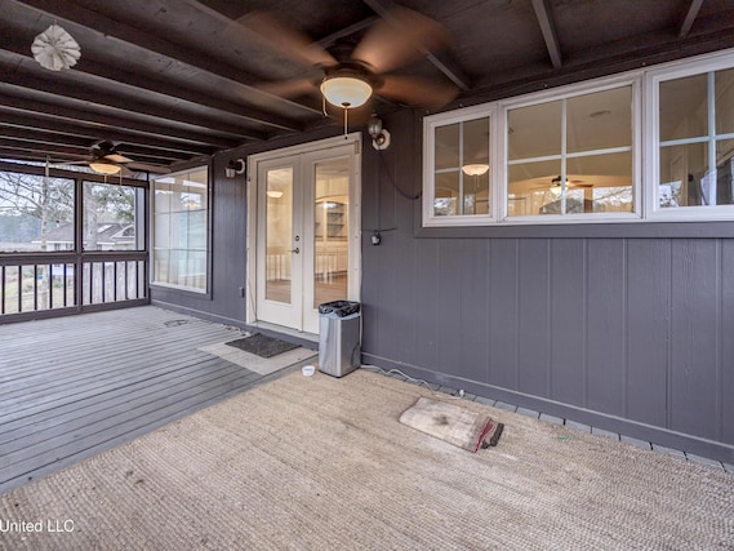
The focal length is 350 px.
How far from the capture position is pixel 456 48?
225cm

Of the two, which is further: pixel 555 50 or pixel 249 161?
pixel 249 161

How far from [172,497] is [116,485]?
32cm

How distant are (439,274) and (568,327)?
105cm

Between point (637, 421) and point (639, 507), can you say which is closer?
point (639, 507)

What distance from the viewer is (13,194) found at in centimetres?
521

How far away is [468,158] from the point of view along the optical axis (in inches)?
113

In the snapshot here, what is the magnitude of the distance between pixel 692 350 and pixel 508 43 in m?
2.20

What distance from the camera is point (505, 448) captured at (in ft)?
6.81

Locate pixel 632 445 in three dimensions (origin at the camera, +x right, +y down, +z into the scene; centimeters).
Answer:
(164, 105, 212)

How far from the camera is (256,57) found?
8.03ft

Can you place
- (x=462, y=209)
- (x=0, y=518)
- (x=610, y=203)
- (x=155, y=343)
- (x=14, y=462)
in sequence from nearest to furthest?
(x=0, y=518)
(x=14, y=462)
(x=610, y=203)
(x=462, y=209)
(x=155, y=343)

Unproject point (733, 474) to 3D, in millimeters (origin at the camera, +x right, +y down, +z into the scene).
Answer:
(1981, 1073, 1845)

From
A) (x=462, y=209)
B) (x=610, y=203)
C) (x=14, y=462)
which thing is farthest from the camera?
(x=462, y=209)

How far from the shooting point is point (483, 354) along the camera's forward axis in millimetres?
2793

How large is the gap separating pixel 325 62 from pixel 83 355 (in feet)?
12.2

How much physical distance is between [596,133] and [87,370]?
4621 mm

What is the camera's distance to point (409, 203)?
3.15 meters

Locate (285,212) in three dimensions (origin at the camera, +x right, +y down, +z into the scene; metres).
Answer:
(-1.00, -0.78, 4.33)

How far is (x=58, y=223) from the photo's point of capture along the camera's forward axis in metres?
5.60

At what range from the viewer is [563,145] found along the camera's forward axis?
97.2 inches

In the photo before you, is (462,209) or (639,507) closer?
(639,507)

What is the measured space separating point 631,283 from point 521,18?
1745mm
